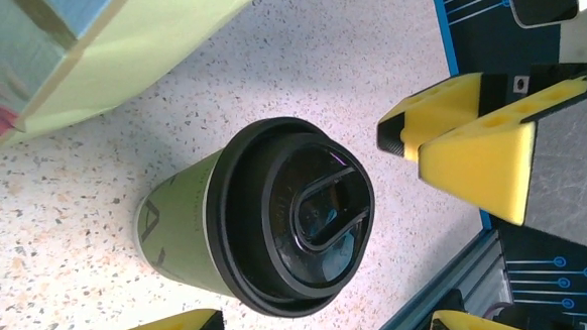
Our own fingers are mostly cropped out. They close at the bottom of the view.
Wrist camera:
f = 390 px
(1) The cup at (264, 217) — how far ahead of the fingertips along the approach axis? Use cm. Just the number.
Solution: 5.7
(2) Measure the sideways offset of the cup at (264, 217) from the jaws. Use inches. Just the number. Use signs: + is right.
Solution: -0.9
